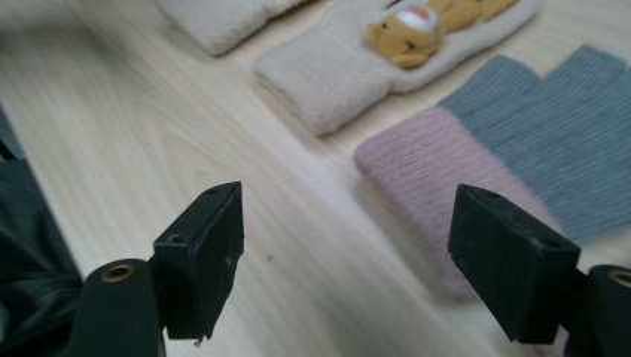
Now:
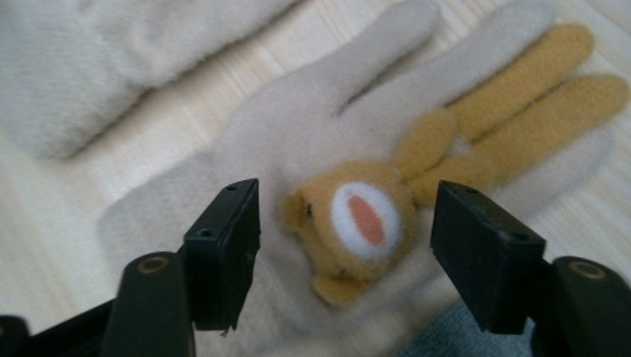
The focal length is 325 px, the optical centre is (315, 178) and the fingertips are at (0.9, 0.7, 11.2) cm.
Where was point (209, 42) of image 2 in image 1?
out of view
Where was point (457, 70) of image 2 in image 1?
out of view
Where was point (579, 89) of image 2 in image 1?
out of view
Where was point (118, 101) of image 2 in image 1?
[258, 17]
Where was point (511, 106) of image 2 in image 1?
out of view
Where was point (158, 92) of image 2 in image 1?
[274, 22]
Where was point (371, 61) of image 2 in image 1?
out of view
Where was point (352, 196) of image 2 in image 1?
[408, 6]
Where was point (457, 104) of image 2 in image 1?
out of view
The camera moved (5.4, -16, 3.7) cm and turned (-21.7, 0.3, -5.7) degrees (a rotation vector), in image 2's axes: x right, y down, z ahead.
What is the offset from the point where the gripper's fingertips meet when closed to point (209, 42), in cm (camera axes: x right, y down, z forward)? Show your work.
In image 1: out of view, so can't triangulate
Depth by eye ≈ 13.2 cm
Right of the camera = (x − centre x) × depth ÷ focal length = (209 − 315) × 13.2 ÷ 325 = -4.3 cm
Down from the camera = (y − centre y) × depth ÷ focal length = (42 − 178) × 13.2 ÷ 325 = -5.5 cm
Offset = (right, down, depth) − fingertips = (-4.3, -5.5, 13.2) − (0.9, 0.7, 11.2) = (-5.2, -6.2, 2.0) cm
Would the fingertips close on that exact spot? no
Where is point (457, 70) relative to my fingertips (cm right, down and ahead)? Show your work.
In image 1: out of view, so can't triangulate
Depth by eye ≈ 12.4 cm
Right of the camera = (x − centre x) × depth ÷ focal length = (457 − 315) × 12.4 ÷ 325 = 5.4 cm
Down from the camera = (y − centre y) × depth ÷ focal length = (70 − 178) × 12.4 ÷ 325 = -4.1 cm
Offset = (right, down, depth) − fingertips = (5.4, -4.1, 12.4) − (0.9, 0.7, 11.2) = (4.5, -4.8, 1.2) cm
Would the fingertips close on that exact spot? no
